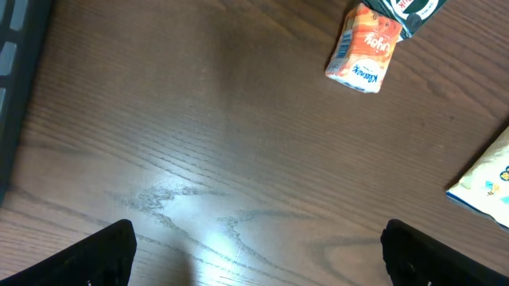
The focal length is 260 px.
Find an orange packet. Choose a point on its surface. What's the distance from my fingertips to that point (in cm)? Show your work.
Where the fingertips would meet: at (253, 234), depth: about 9.5 cm
Orange packet: at (358, 67), depth: about 25.1 cm
Forward = object depth - fingertip depth = 25.1 - 9.5 = 15.6 cm
Right of the fingertips: about 10.1 cm
Down from the fingertips: about -10.8 cm
Straight-line distance = sqrt(forward^2 + right^2 + down^2) = sqrt(15.6^2 + 10.1^2 + (-10.8)^2) = 21.5 cm
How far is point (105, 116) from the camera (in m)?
0.253
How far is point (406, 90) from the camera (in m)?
0.299
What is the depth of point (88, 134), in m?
0.253
